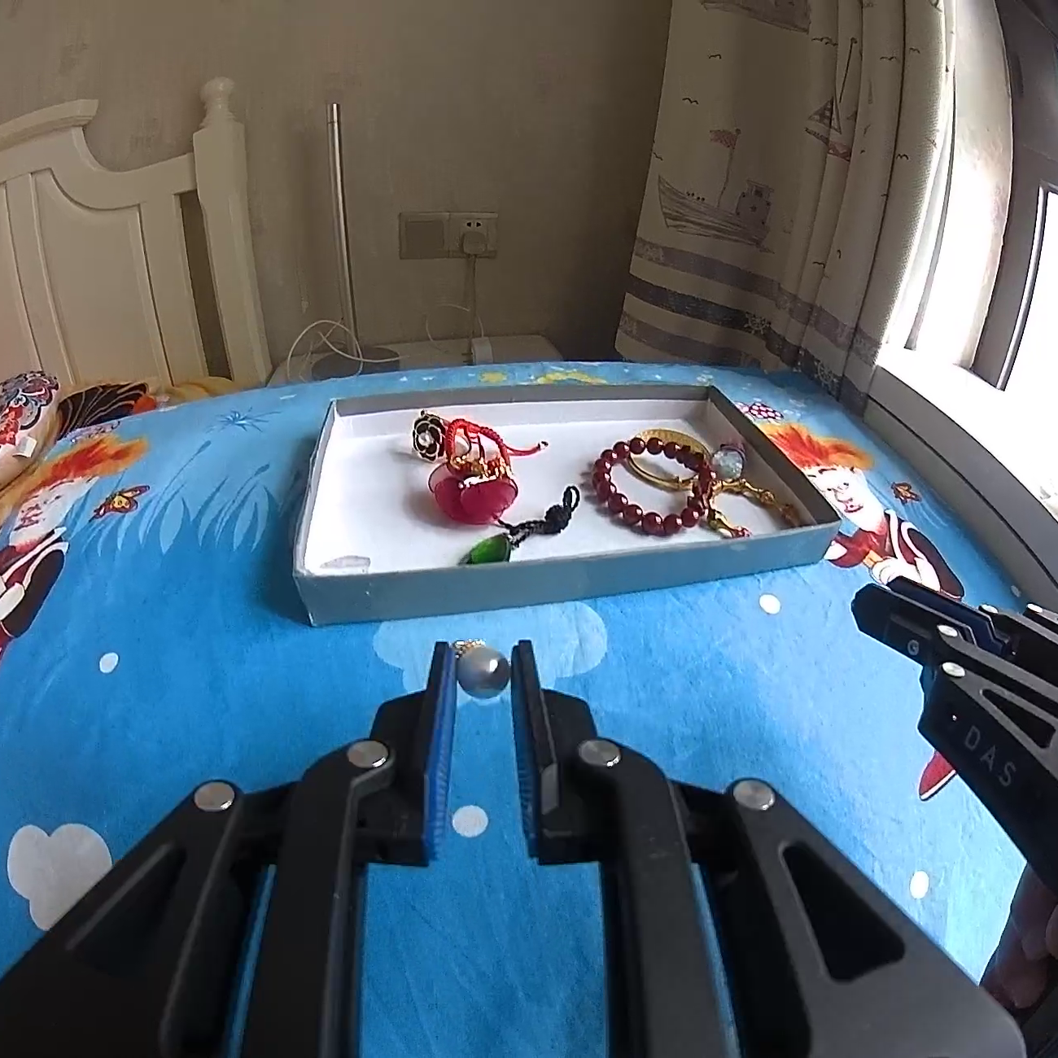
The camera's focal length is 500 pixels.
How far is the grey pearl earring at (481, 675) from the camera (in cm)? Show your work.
Physical size ≈ 1.5 cm
Edge pixels: (481, 640), (481, 699)
Size in the image = 699 − 640 = 59 px
Distance = focal length × physical size ÷ size in the image = 500 × 1.5 ÷ 59 = 12.7 cm
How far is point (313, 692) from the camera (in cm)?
19.4
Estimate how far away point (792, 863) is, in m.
0.051
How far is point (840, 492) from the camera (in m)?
0.306
